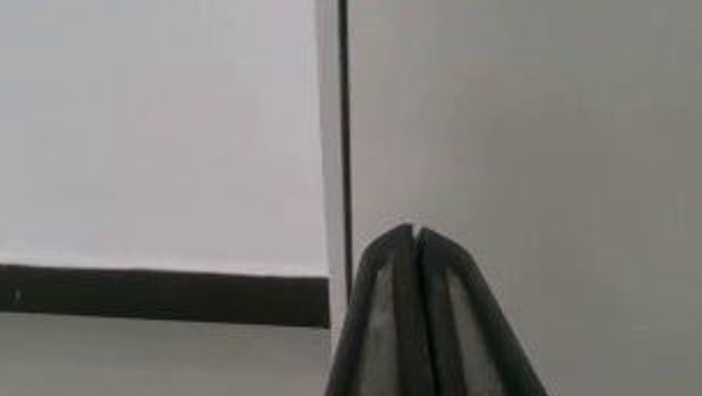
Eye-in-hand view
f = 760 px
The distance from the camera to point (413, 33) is 31.2 cm.
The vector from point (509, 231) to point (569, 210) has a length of 3.0 cm.
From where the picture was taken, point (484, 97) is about 33.0 cm away.
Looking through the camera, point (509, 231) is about 37.5 cm away.
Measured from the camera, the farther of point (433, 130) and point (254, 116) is point (254, 116).
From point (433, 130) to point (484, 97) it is 2.6 cm.
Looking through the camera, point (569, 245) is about 37.9 cm away.
